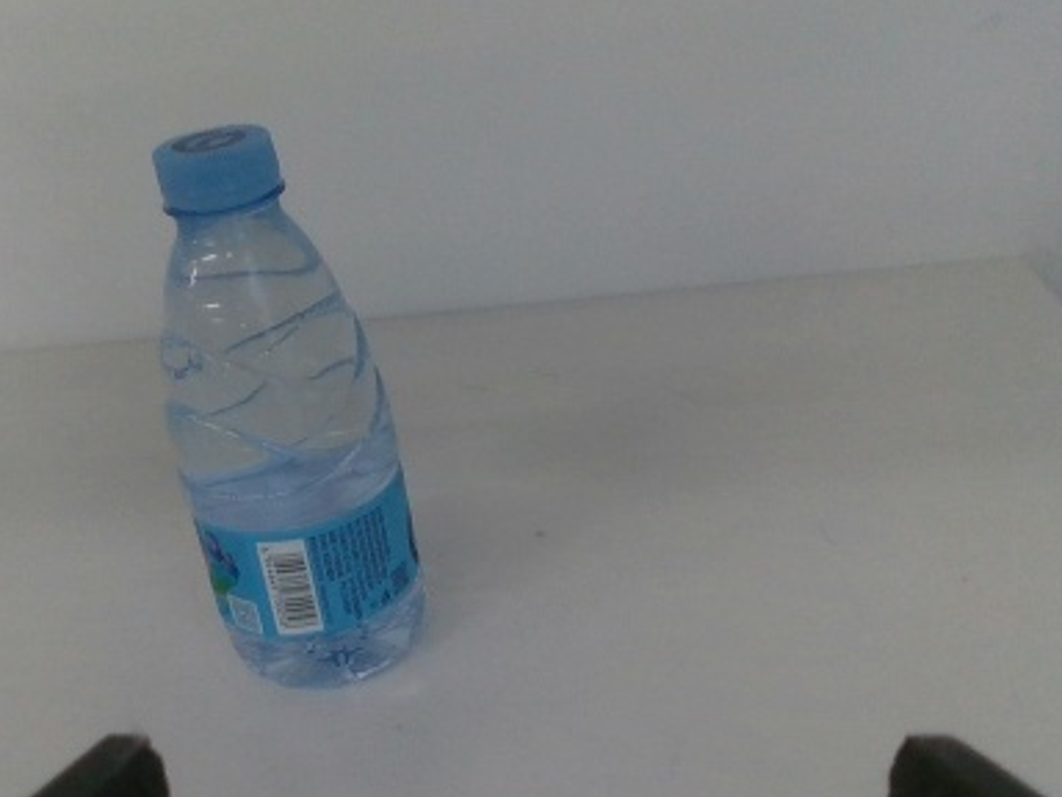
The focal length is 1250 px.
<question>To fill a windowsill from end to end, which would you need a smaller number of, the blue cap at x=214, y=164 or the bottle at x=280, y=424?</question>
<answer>the bottle</answer>
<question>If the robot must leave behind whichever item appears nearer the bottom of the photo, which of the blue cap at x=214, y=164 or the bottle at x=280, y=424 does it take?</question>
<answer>the blue cap</answer>
